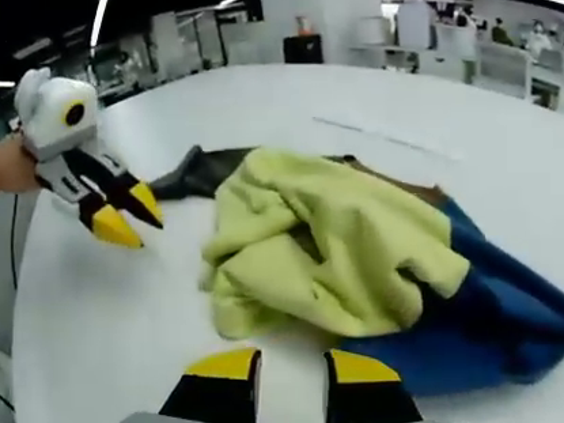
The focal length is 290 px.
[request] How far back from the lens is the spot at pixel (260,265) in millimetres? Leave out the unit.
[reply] 184
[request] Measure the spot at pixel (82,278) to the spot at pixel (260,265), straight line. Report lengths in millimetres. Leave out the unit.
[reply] 211
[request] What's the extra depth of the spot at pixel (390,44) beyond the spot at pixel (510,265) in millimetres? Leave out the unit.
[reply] 1965
